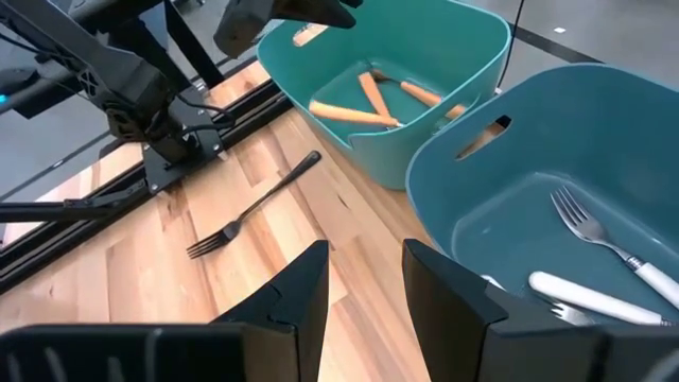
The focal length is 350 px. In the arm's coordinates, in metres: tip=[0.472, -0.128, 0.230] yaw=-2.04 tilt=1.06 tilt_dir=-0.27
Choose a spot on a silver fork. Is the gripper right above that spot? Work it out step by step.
Silver fork: at (594, 229)
Where the gripper would land: (441, 379)
Error right in the image ≈ 0.152 m
Error up in the image ≈ 0.107 m
Image right, in the arm's axes = (cos(yaw), sin(yaw)) = (cos(-2.04), sin(-2.04)) = (-0.452, -0.892)
Image up, in the arm's axes = (-sin(yaw), cos(yaw)) = (0.892, -0.452)
Move = error right · image right + error up · image up = 0.152 · (-0.452, -0.892) + 0.107 · (0.892, -0.452) = (0.027, -0.184) m
Goal = tip + move = (0.472, -0.128) + (0.027, -0.184) = (0.499, -0.312) m
Distance to move = √(0.027² + (-0.184)²) = 0.186 m
Lined up (within 0.02 m)? 0.186 ≥ 0.02, so no
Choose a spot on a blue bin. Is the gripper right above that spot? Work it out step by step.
Blue bin: at (509, 181)
Where the gripper would land: (441, 379)
Error right in the image ≈ 0.097 m
Error up in the image ≈ 0.166 m
Image right, in the arm's axes = (cos(yaw), sin(yaw)) = (cos(-2.04), sin(-2.04)) = (-0.452, -0.892)
Image up, in the arm's axes = (-sin(yaw), cos(yaw)) = (0.892, -0.452)
Move = error right · image right + error up · image up = 0.097 · (-0.452, -0.892) + 0.166 · (0.892, -0.452) = (0.104, -0.162) m
Goal = tip + move = (0.472, -0.128) + (0.104, -0.162) = (0.576, -0.290) m
Distance to move = √(0.104² + (-0.162)²) = 0.193 m
Lined up (within 0.02 m)? 0.193 ≥ 0.02, so no
